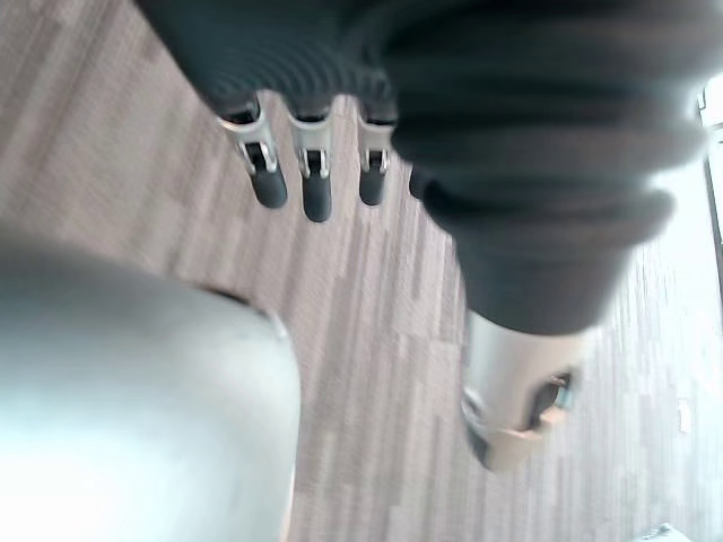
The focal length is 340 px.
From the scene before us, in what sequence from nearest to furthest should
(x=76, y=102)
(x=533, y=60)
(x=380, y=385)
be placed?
(x=533, y=60) < (x=76, y=102) < (x=380, y=385)

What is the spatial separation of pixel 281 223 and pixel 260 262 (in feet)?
0.282

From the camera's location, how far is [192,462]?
0.373 ft

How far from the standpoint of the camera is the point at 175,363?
4.85 inches

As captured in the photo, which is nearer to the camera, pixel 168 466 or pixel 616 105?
pixel 616 105

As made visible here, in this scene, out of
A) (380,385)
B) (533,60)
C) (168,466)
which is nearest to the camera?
(533,60)

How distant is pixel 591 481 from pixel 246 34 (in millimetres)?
1504

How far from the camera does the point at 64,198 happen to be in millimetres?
466

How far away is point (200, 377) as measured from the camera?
12.7 cm

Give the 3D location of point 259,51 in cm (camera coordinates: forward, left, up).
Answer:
(7.2, 2.3, 4.8)

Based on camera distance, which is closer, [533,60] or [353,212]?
[533,60]

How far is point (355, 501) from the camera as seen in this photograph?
65.5 centimetres

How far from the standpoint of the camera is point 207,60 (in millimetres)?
78

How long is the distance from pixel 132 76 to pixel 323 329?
50.7 centimetres

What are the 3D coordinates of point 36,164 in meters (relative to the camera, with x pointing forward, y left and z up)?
(0.454, 0.437, 0.151)

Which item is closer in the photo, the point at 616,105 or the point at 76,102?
the point at 616,105

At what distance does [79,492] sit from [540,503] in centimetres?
119.9

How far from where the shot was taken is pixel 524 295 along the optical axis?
6.2 cm

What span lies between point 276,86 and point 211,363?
0.103 m

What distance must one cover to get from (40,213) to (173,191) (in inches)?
6.36

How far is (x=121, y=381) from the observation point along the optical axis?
11.0cm

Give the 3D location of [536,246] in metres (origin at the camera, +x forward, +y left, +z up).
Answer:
(0.054, -0.027, 0.005)

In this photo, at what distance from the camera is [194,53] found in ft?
0.251
